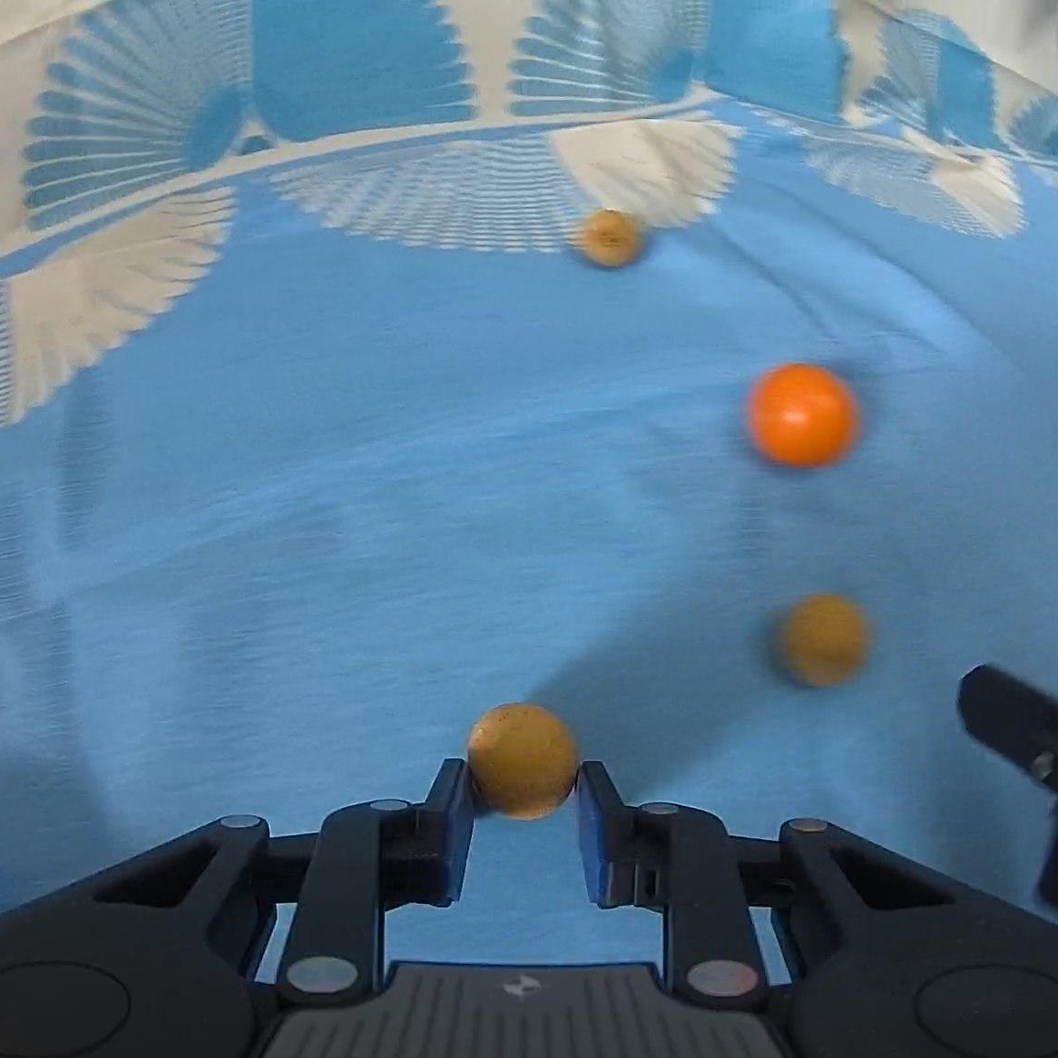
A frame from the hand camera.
Could you tell me whether the speckled yellow fruit at x=523, y=750 would fit into a gap 6 centimetres wide? Answer: yes
